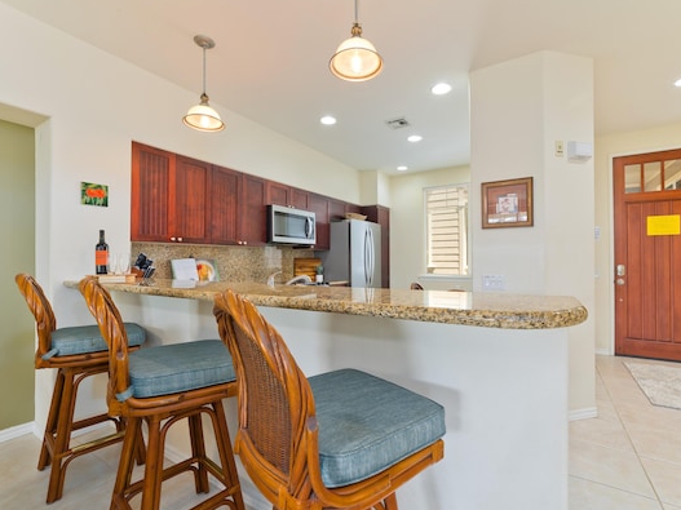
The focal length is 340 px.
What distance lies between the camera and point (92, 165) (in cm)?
258

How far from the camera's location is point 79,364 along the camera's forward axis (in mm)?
1815

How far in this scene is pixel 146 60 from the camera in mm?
2779

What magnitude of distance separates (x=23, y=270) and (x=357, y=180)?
14.0ft

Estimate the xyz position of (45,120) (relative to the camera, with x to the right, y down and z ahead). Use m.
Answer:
(-1.96, -0.90, 2.46)

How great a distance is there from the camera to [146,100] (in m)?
2.93

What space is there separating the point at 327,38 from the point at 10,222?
254 cm

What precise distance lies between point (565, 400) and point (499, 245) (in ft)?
6.39

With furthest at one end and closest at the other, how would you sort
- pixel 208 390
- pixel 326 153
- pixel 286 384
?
pixel 326 153, pixel 208 390, pixel 286 384

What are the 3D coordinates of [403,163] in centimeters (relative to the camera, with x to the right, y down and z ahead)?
(100, -142, 525)

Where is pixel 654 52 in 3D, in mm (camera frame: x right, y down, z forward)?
(2366, -1524, 2426)

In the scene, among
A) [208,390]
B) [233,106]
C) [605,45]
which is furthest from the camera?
[233,106]

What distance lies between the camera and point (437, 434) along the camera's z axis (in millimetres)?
823

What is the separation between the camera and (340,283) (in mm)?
4802

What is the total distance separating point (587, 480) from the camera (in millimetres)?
1711

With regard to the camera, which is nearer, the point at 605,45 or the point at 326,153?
the point at 605,45

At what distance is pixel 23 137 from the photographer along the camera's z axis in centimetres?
259

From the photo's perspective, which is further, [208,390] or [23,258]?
[23,258]

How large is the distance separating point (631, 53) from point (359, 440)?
3.39 m

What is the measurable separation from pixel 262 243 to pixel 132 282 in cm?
177

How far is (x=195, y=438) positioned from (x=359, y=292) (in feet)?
3.43

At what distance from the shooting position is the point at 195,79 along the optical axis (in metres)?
3.04
